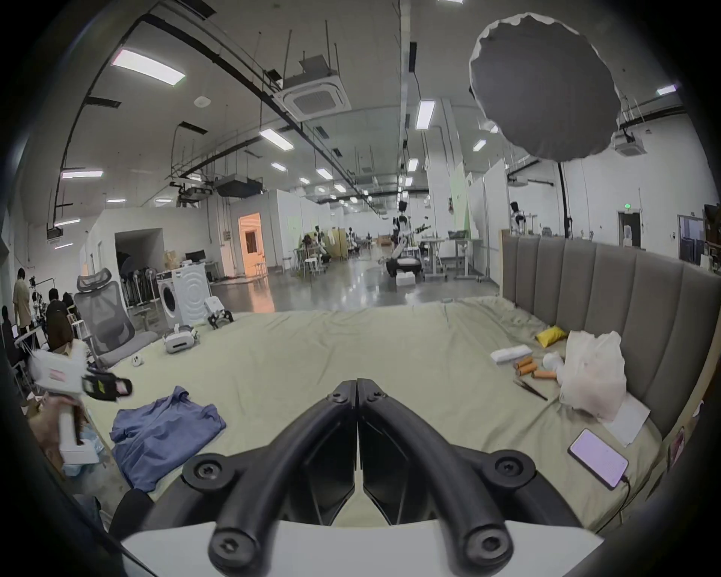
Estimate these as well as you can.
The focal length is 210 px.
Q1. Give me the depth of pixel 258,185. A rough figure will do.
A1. 6.4 m

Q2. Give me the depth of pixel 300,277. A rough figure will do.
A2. 5.8 m

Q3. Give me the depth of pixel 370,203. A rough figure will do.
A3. 7.2 m

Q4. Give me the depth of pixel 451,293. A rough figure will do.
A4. 2.9 m

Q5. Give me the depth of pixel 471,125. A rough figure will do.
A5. 5.1 m

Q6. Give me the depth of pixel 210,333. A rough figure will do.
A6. 1.0 m

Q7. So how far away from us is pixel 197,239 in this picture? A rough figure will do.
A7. 6.2 m

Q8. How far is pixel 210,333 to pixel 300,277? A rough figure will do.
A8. 4.9 m

